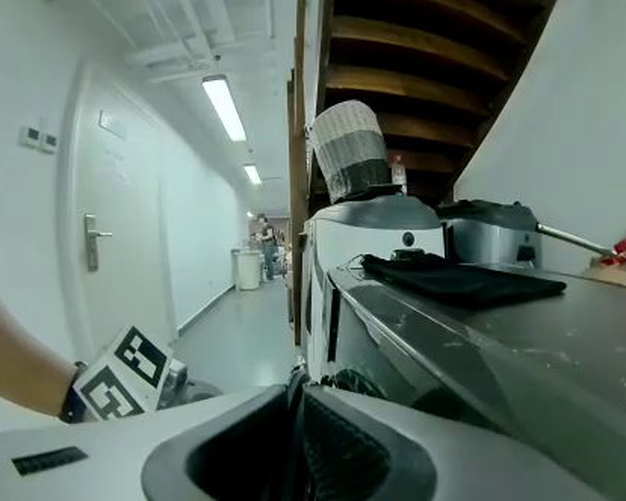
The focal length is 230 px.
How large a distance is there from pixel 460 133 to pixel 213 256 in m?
3.234

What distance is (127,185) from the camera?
1.335 meters

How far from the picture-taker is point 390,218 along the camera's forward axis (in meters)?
0.807

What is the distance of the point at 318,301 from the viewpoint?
95.4cm

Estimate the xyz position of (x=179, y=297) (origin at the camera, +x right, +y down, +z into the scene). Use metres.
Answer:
(-1.380, 0.471, 2.092)

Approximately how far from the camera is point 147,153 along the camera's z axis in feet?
5.104

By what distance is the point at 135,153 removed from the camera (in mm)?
1398

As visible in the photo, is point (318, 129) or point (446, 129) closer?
point (318, 129)

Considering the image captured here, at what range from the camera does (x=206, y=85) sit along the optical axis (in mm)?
1528

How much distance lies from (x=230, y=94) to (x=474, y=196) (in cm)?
217.8

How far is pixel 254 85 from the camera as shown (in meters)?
2.044

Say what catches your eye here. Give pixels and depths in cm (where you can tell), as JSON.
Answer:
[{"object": "pot", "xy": [490, 238], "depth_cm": 96.0}, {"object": "black cloth", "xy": [461, 274]}]

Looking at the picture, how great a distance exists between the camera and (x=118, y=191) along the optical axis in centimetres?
123.9

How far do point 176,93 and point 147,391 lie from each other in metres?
2.793

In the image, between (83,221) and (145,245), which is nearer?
(83,221)

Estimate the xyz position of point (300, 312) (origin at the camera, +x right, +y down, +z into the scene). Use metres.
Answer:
(-0.106, 0.528, 1.889)

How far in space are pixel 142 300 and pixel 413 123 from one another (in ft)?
7.803

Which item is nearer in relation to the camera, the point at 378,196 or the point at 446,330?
the point at 446,330
